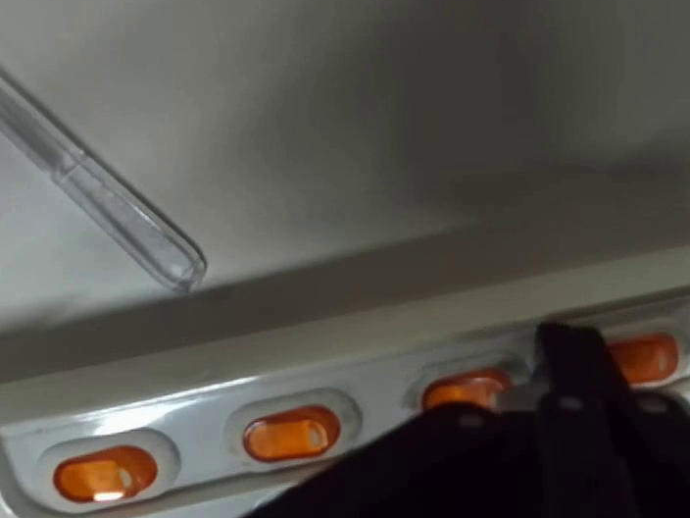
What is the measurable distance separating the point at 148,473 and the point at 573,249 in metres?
0.122

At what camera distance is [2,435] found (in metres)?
0.167

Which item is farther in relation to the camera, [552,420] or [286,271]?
[286,271]

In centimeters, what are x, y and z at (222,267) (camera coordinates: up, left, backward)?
(-0.2, 3.1, -19.3)

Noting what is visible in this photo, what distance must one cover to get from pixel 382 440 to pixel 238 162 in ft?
0.313

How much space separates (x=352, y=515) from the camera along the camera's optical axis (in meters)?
0.095

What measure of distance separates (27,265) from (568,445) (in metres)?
0.144

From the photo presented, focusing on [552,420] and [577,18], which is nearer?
[552,420]

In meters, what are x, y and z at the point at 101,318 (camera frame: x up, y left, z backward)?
(-0.016, 0.062, -0.196)

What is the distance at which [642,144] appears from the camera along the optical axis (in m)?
0.188

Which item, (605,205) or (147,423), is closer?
(147,423)

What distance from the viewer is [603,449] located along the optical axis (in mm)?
101

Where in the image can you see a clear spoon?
(42,141)

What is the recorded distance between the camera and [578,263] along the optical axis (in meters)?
0.196

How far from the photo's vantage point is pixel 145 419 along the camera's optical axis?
0.166 meters

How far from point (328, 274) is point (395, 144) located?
39 millimetres

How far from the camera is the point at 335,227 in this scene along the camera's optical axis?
191 mm

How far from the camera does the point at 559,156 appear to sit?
18.8 centimetres
